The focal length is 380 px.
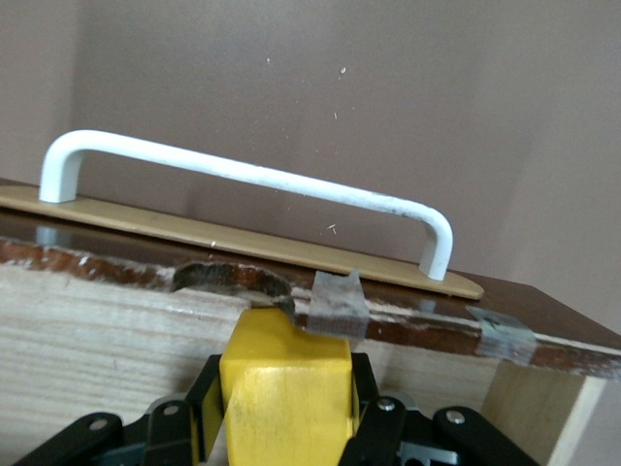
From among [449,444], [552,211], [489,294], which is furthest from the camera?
[552,211]

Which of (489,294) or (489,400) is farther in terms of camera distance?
(489,400)

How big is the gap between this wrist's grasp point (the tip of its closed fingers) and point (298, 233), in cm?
15.6

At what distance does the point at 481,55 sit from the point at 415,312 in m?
0.237

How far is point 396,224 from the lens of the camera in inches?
12.26

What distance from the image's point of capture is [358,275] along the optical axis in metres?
0.134

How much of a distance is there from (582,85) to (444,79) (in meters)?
0.112

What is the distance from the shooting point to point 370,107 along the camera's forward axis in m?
0.284

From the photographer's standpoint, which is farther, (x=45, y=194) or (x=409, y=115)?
(x=409, y=115)

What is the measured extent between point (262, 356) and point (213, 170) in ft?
0.239

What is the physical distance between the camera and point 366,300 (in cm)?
12.9

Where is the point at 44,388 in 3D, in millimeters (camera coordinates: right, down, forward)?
(-139, 80, 192)

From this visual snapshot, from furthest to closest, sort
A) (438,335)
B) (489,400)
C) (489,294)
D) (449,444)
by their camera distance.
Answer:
(489,400), (489,294), (438,335), (449,444)

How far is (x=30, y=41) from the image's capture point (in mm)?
255

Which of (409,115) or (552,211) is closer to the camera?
(409,115)

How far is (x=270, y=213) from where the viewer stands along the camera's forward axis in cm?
30.1

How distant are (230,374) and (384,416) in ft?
0.187

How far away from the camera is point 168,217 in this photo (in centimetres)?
16.0

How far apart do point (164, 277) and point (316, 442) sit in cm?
8.3

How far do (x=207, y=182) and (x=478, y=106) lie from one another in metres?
0.219

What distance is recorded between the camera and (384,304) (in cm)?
13.0

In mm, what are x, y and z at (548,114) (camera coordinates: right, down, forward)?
(187, -96, 295)

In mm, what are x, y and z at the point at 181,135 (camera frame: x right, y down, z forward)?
(-98, -74, 279)

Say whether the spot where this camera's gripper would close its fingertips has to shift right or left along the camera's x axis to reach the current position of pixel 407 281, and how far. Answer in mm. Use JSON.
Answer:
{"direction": "right", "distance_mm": 49}

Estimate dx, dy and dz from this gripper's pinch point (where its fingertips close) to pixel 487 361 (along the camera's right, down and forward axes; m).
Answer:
(0.109, 0.012, 0.047)

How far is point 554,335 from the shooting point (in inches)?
5.40

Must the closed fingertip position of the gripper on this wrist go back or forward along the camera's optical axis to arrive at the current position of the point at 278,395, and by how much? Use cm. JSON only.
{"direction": "back", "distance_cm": 2.7}
